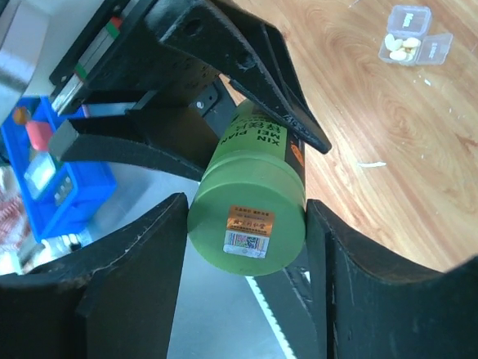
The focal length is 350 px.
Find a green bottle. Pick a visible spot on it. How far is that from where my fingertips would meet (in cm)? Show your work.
Where the fingertips would meet: pixel (246, 203), depth ≈ 14.9 cm
Green bottle: pixel (245, 220), depth ≈ 14.0 cm
Ahead = object depth - fingertip depth = 14.0 - 14.9 = -0.9 cm
Right of the fingertips ≈ 0.0 cm
Down from the fingertips ≈ 0.6 cm
Straight-line distance = √(ahead² + right² + down²) = √((-0.9)² + 0.0² + 0.6²) = 1.1 cm
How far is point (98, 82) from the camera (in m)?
0.14
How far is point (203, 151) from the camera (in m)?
0.21
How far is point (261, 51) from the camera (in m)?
0.19
